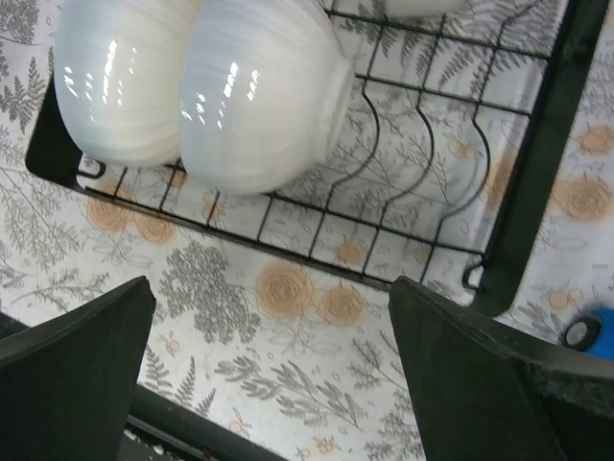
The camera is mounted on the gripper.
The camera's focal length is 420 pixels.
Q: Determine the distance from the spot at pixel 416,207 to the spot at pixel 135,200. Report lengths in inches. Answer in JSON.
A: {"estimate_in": 8.0}
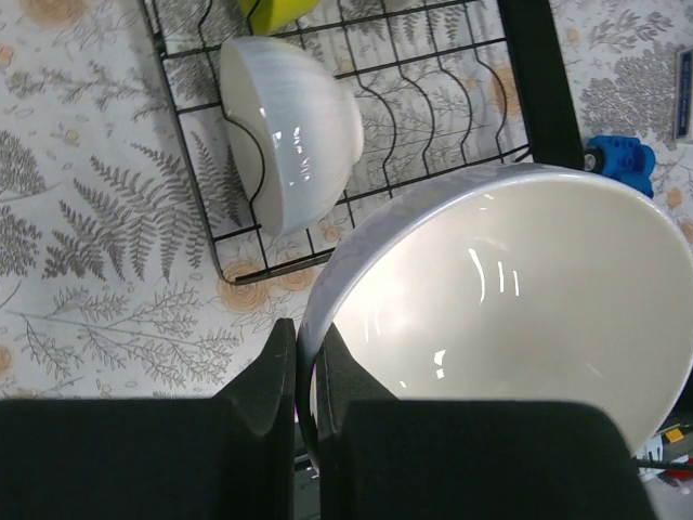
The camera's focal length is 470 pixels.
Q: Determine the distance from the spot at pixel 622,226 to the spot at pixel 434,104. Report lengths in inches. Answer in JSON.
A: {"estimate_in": 11.5}
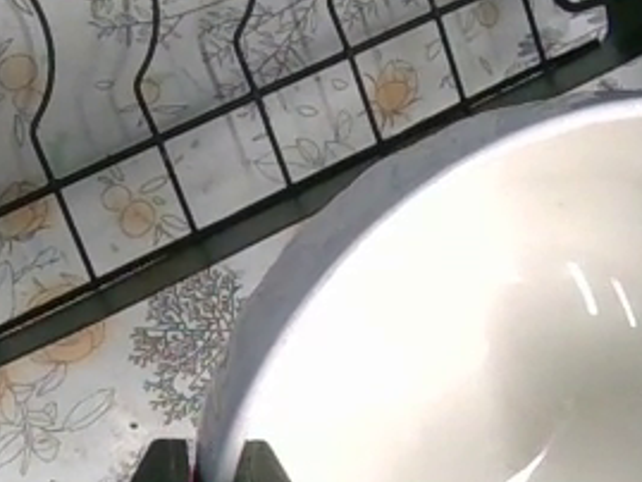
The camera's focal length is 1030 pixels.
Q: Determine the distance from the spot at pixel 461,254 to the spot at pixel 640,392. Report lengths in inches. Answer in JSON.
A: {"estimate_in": 1.8}
